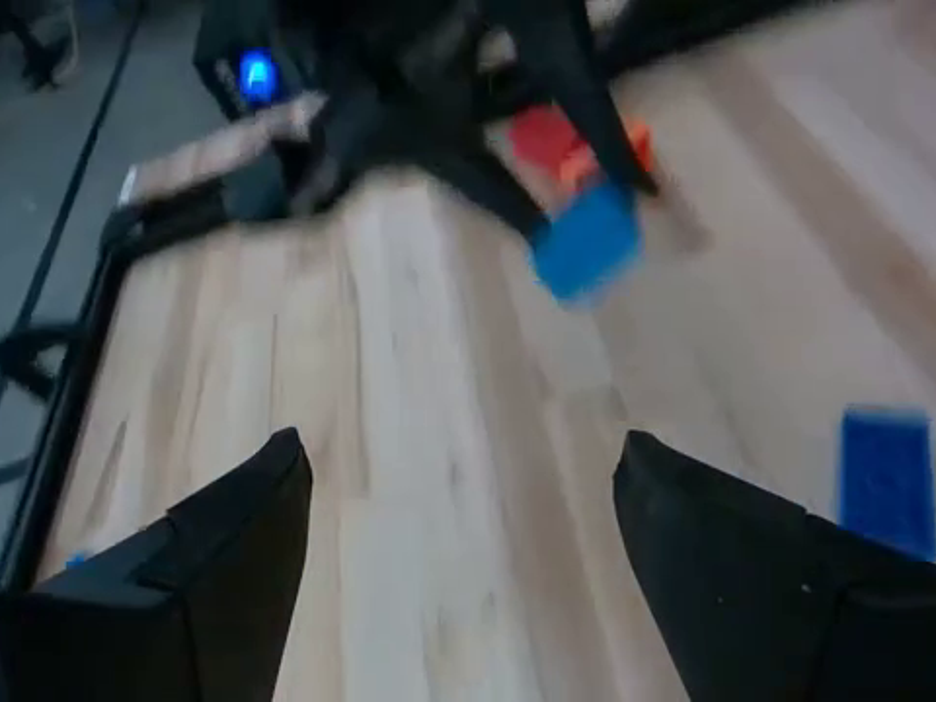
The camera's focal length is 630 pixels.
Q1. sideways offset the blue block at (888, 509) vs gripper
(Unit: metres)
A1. 0.190 m to the right

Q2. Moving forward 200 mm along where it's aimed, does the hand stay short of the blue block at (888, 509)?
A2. no

